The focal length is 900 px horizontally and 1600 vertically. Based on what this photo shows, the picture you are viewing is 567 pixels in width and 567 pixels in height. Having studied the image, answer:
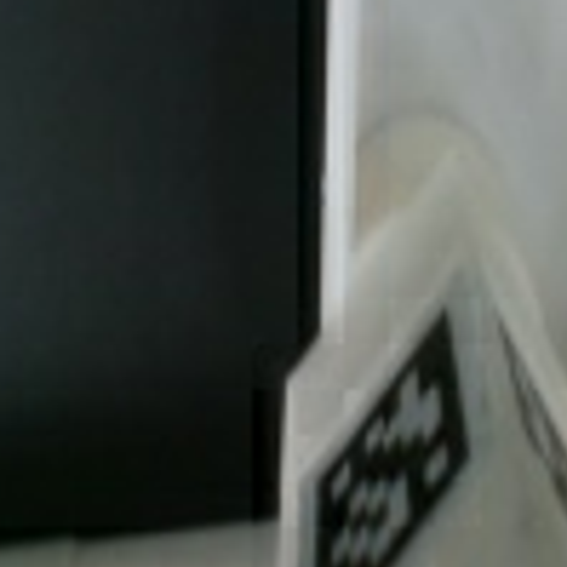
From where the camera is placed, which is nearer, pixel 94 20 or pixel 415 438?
pixel 415 438

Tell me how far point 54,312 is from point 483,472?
96 millimetres

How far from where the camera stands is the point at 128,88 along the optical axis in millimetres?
150

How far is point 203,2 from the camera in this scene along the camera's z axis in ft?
0.48

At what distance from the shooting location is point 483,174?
143 mm

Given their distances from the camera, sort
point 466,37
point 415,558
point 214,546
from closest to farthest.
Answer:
point 415,558 < point 466,37 < point 214,546

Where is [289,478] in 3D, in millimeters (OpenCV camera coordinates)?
(1, 13, 112)

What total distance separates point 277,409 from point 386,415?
61 millimetres

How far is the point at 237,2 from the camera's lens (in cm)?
14.6

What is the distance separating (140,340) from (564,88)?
7.6 cm

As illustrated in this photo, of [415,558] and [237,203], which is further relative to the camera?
[237,203]

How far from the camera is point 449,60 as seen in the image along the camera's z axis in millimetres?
144

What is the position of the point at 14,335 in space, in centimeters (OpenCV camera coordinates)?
(-4.5, 0.5, 16.1)

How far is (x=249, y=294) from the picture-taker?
157 mm

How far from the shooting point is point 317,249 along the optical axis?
0.15 meters

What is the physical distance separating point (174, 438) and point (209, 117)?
3.4cm

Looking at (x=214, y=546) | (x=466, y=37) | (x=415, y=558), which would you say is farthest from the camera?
(x=214, y=546)

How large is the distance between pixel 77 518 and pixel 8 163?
0.125 ft

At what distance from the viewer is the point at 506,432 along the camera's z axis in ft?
0.27

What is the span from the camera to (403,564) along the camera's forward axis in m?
0.09

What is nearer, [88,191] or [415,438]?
[415,438]

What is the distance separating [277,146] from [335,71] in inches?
1.33

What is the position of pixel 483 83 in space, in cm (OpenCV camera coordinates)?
(3.3, -1.8, 14.4)
